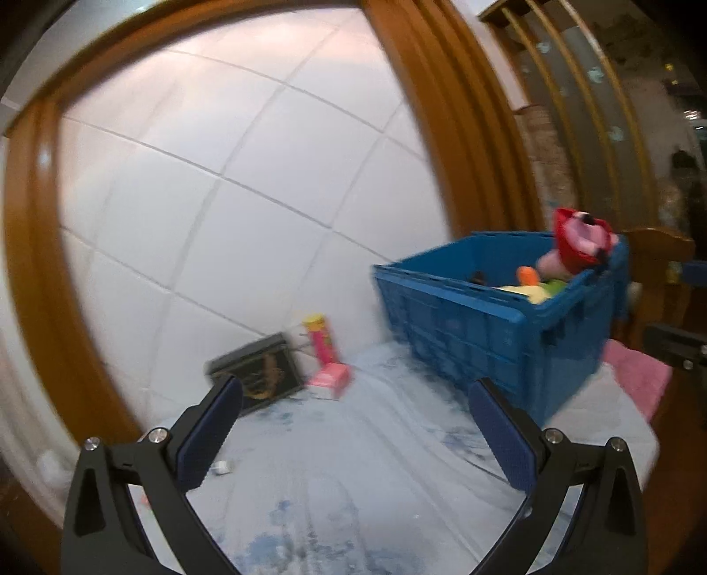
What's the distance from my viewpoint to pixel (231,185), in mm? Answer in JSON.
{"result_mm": 773}

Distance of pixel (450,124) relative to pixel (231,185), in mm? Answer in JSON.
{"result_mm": 802}

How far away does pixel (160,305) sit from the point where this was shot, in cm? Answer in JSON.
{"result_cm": 77.1}

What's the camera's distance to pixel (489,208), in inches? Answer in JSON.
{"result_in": 34.1}

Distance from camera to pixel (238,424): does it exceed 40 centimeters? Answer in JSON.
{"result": true}

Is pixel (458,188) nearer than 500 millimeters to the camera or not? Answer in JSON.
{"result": false}

